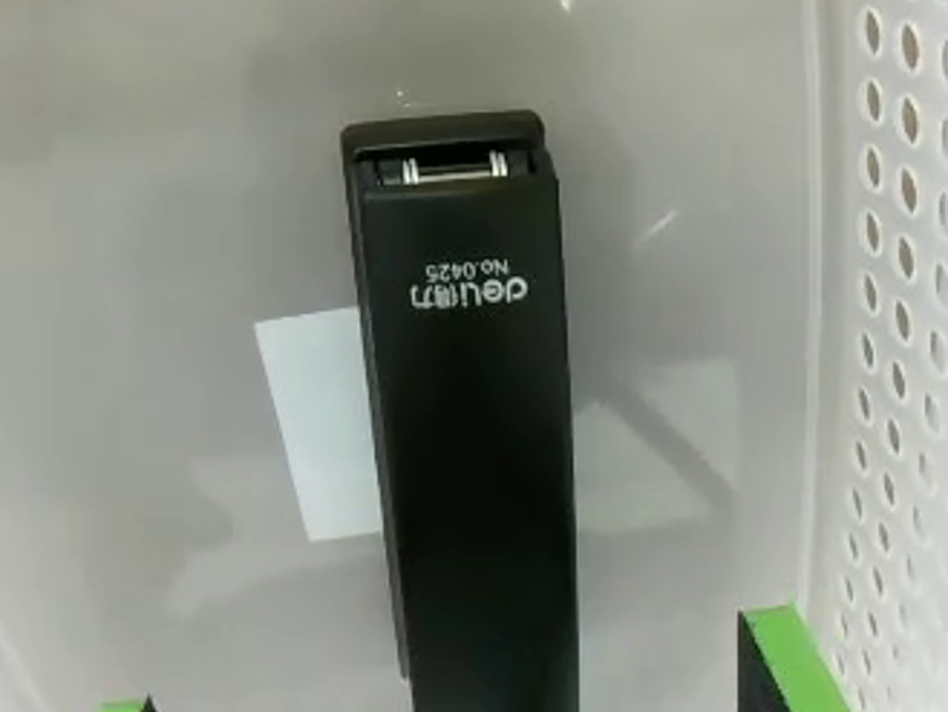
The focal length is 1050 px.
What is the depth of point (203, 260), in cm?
17.7
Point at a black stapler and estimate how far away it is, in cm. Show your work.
Pixel: (465, 465)
Endpoints: (379, 480), (571, 460)
Span in the image = sqrt((571 - 379)^2 + (480 - 460)^2) = 193 px
True span ≈ 2.8 cm
Depth = focal length * true span / span in the image = 1050 * 2.8 / 193 = 15.2 cm
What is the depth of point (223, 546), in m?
0.207
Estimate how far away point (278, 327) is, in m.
0.184
